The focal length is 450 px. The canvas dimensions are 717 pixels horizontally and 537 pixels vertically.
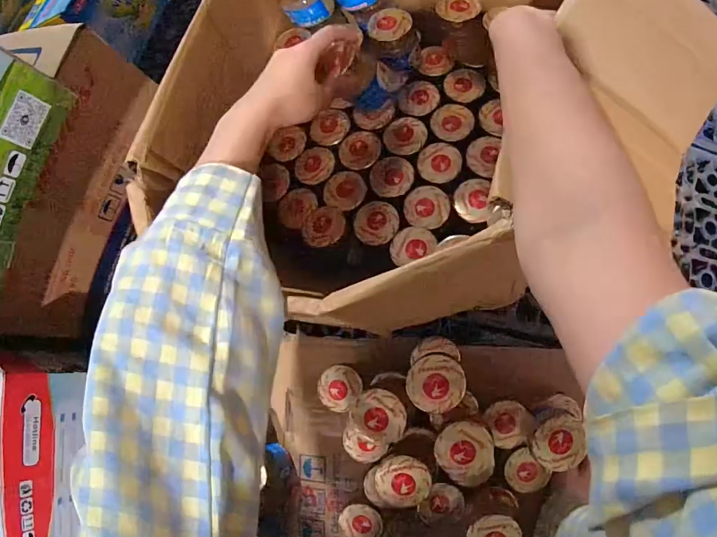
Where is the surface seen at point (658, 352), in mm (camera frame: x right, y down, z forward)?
(86, 22, 104)

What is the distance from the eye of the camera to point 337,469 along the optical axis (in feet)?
1.611

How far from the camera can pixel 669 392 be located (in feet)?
0.319

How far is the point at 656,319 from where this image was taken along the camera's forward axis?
0.107m

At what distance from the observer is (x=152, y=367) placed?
189mm

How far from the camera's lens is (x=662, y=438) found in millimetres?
93

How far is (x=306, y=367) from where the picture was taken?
518 mm

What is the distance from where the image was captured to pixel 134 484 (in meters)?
0.153

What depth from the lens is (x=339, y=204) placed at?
0.473m

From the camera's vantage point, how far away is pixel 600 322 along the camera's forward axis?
13.1 centimetres
